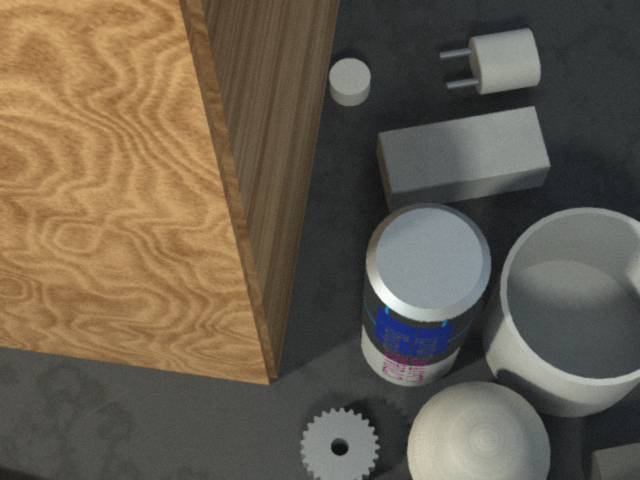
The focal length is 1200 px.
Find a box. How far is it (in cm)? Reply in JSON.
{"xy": [462, 158], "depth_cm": 63.4}
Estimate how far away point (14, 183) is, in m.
0.39
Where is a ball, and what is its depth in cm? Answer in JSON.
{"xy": [478, 436], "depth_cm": 54.6}
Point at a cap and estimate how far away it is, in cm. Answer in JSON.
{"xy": [349, 82], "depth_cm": 66.6}
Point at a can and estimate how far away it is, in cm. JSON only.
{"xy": [421, 291], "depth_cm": 50.1}
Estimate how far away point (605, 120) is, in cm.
67.3
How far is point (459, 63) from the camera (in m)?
0.69
